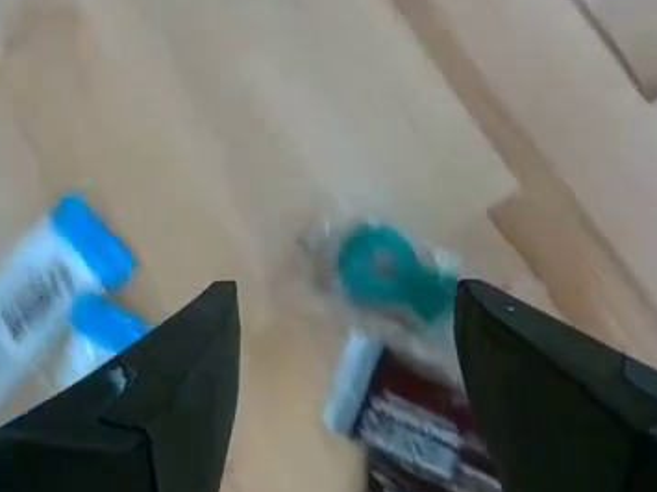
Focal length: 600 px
Give me the direct distance from point x=309, y=63 to point x=646, y=287.
1: 0.06 metres
2: 0.25 metres
3: 0.12 metres
=> 3
Under 0.1 metres from the camera, point x=124, y=13?
1: Yes
2: No
=> 2
how far is it point x=656, y=158 to point x=289, y=263
1: 0.04 metres
2: 0.12 metres
3: 0.06 metres
=> 2
